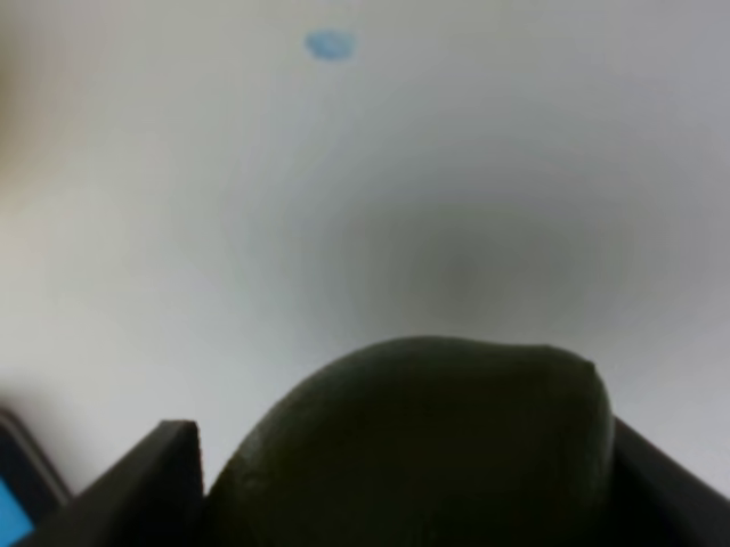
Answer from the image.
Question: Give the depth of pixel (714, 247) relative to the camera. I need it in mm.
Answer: 169 mm.

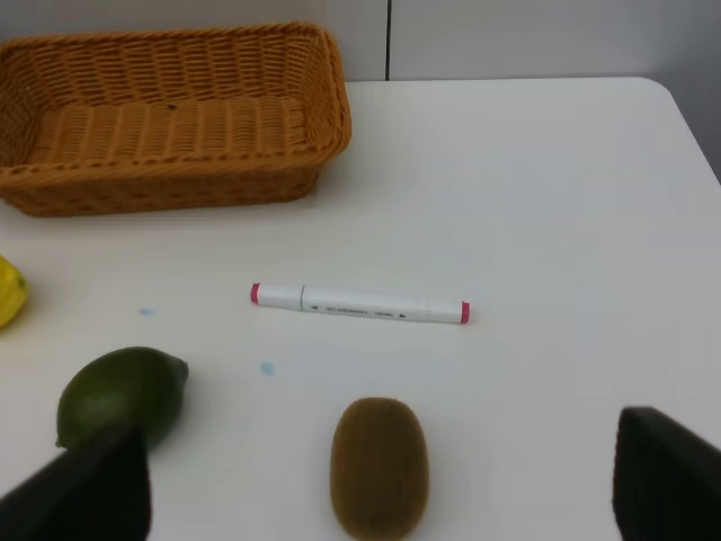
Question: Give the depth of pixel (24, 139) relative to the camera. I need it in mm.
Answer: 581 mm.

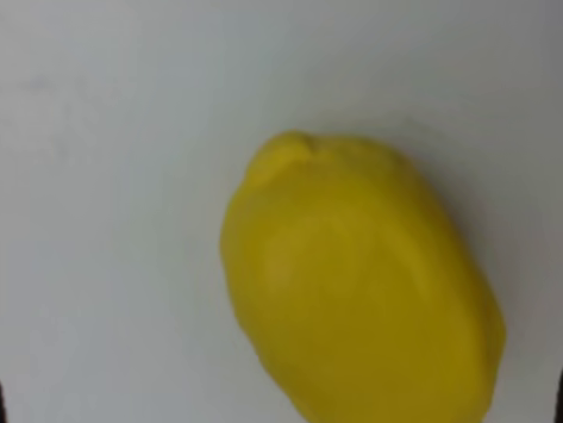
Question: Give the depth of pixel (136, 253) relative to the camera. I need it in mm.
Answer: 213 mm.

